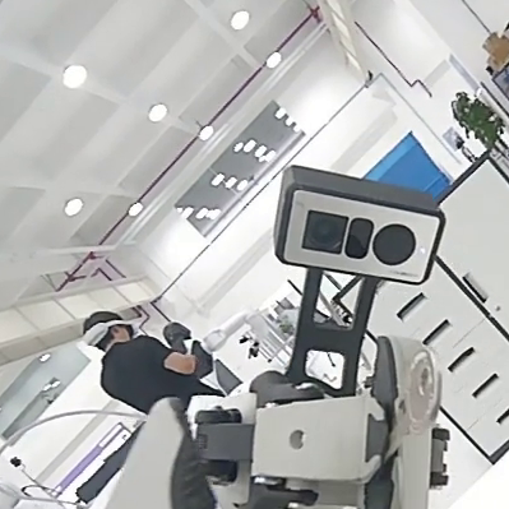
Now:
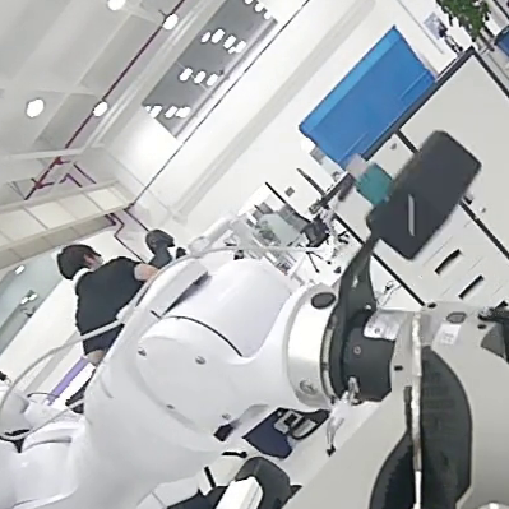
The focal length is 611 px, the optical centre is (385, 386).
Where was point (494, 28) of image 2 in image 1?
[508, 140]
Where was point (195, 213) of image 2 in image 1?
[218, 307]
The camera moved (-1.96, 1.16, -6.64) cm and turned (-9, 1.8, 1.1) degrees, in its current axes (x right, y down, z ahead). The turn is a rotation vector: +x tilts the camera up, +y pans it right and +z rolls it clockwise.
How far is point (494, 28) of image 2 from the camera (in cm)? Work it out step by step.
In image 1: (508, 140)
Lens distortion: small
With the camera's turn undone = (508, 140) rotated by (9, -1.8, -1.1) degrees = (491, 19)
Disparity in y = 19 - 28 = -9 px, too small to triangulate
Estimated depth ≈ 538.9 cm
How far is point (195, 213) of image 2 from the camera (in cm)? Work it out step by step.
In image 1: (218, 307)
Lens distortion: small
With the camera's turn undone = (218, 307) rotated by (9, -1.8, -1.1) degrees = (189, 209)
Disparity in x = 189 - 195 = -6 px, too small to triangulate
Estimated depth ≈ 586.6 cm
